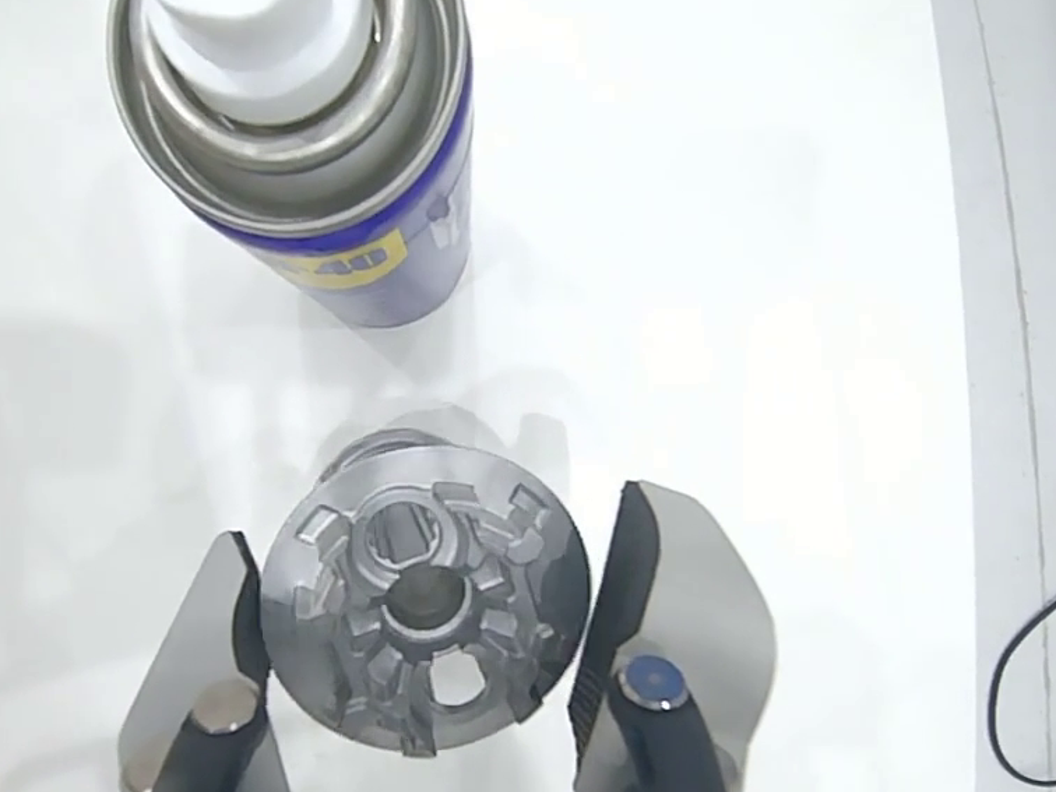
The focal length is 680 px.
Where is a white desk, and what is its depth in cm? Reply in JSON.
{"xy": [699, 186], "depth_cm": 16.6}
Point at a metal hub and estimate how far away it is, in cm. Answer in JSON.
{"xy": [419, 634], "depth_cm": 10.0}
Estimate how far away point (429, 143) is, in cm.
7.9
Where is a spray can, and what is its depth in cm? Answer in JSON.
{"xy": [294, 66], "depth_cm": 6.6}
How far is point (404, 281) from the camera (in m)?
0.123
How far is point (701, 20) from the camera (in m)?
0.158
